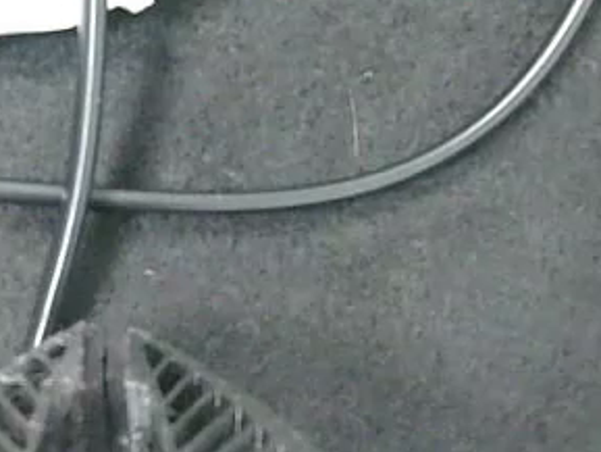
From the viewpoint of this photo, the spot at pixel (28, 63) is 0.13 m away.
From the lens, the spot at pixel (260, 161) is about 0.14 m away.
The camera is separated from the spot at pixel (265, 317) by 0.14 m.
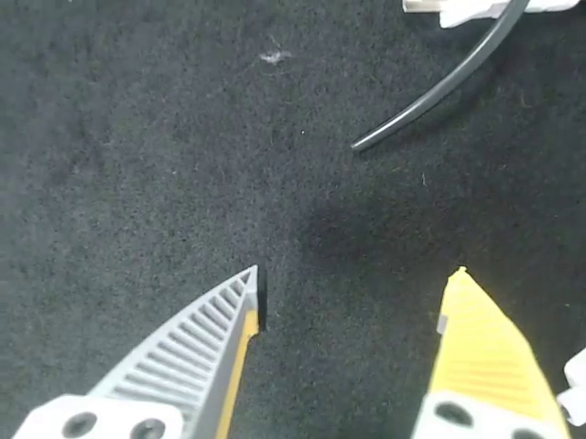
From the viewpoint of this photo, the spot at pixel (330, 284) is 0.15 m away.
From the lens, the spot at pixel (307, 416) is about 0.16 m away.
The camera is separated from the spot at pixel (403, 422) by 0.16 m.
